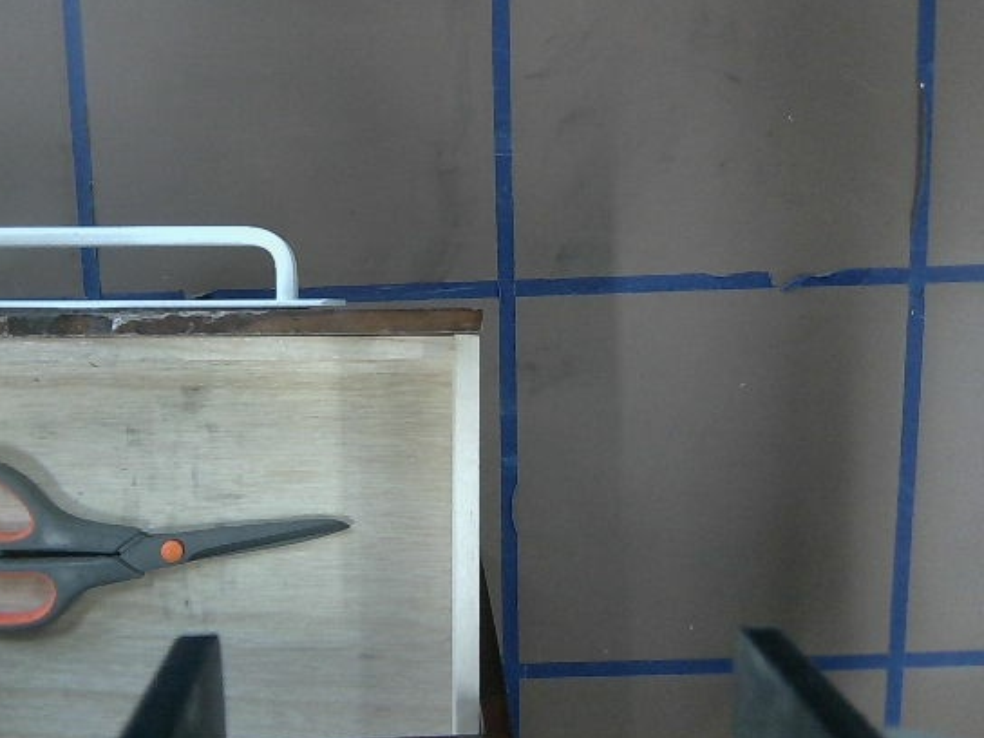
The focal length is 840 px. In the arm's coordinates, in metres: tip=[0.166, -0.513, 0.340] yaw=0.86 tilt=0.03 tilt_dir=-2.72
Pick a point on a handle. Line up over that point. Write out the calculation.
Handle: pixel (17, 520)
Going straight down, the gripper lands at: (453, 447)
Offset right in the picture ≈ -0.202 m
Offset up in the picture ≈ -0.041 m
Picture right, in the arm's axes = (cos(yaw), sin(yaw)) = (cos(0.86), sin(0.86)) = (0.652, 0.758)
Picture up, in the arm's axes = (-sin(yaw), cos(yaw)) = (-0.758, 0.652)
Move = offset right · picture right + offset up · picture up = -0.202 · (0.652, 0.758) + (-0.041) · (-0.758, 0.652) = (-0.101, -0.180) m
New position = tip + move = (0.166, -0.513) + (-0.101, -0.180) = (0.065, -0.693) m
Length of the move = √((-0.101)² + (-0.180)²) = 0.206 m
Already lined up (within 0.02 m)? 0.206 ≥ 0.02, so no
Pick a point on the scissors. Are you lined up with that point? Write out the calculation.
Scissors: pixel (33, 561)
Going straight down, the gripper lands at: (453, 447)
Offset right in the picture ≈ -0.192 m
Offset up in the picture ≈ -0.058 m
Picture right, in the arm's axes = (cos(yaw), sin(yaw)) = (cos(0.86), sin(0.86)) = (0.652, 0.758)
Picture up, in the arm's axes = (-sin(yaw), cos(yaw)) = (-0.758, 0.652)
Move = offset right · picture right + offset up · picture up = -0.192 · (0.652, 0.758) + (-0.058) · (-0.758, 0.652) = (-0.081, -0.183) m
New position = tip + move = (0.166, -0.513) + (-0.081, -0.183) = (0.085, -0.696) m
Length of the move = √((-0.081)² + (-0.183)²) = 0.200 m
Lined up (within 0.02 m)? 0.200 ≥ 0.02, so no
